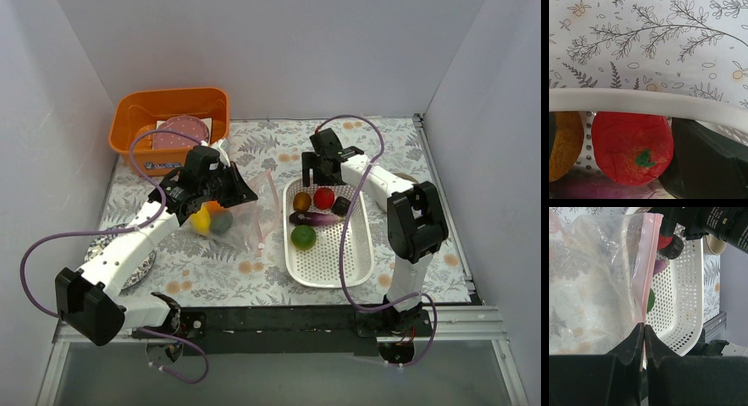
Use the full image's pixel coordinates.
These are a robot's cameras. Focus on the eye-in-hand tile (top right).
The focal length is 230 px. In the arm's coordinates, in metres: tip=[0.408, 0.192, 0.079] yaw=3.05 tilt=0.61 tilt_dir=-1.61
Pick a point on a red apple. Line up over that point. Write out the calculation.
Red apple: at (630, 146)
Where the gripper would land: (614, 112)
Gap right in the picture ≈ 0.012 m
Gap up in the picture ≈ -0.024 m
Picture right, in the arm's axes = (cos(yaw), sin(yaw)) = (cos(3.05), sin(3.05)) = (-0.996, 0.091)
Picture up, in the arm's axes = (-sin(yaw), cos(yaw)) = (-0.091, -0.996)
Move = gap right · picture right + gap up · picture up = 0.012 · (-0.996, 0.091) + (-0.024) · (-0.091, -0.996) = (-0.010, 0.025) m
Goal = tip + move = (0.408, 0.192) + (-0.010, 0.025) = (0.398, 0.217) m
Distance to move = √((-0.010)² + 0.025²) = 0.027 m
Already lined up (within 0.02 m)? 0.027 ≥ 0.02, so no
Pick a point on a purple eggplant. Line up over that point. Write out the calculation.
Purple eggplant: at (598, 198)
Where the gripper would land: (614, 112)
Gap right in the picture ≈ -0.017 m
Gap up in the picture ≈ -0.106 m
Picture right, in the arm's axes = (cos(yaw), sin(yaw)) = (cos(3.05), sin(3.05)) = (-0.996, 0.091)
Picture up, in the arm's axes = (-sin(yaw), cos(yaw)) = (-0.091, -0.996)
Move = gap right · picture right + gap up · picture up = -0.017 · (-0.996, 0.091) + (-0.106) · (-0.091, -0.996) = (0.027, 0.104) m
Goal = tip + move = (0.408, 0.192) + (0.027, 0.104) = (0.435, 0.296) m
Distance to move = √(0.027² + 0.104²) = 0.107 m
Already lined up (within 0.02 m)? 0.107 ≥ 0.02, so no
